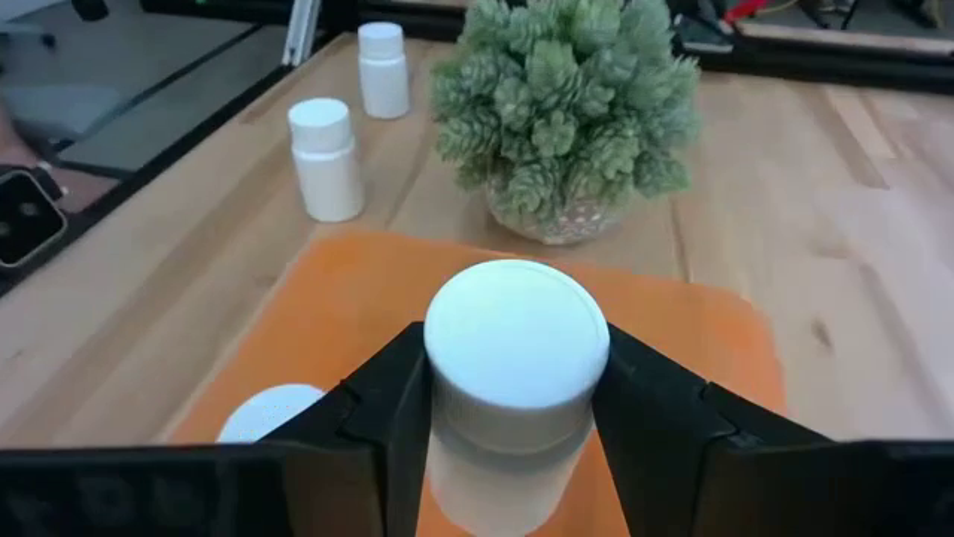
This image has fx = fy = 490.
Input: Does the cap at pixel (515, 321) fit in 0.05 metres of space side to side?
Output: Yes
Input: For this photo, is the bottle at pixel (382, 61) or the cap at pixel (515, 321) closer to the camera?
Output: The cap
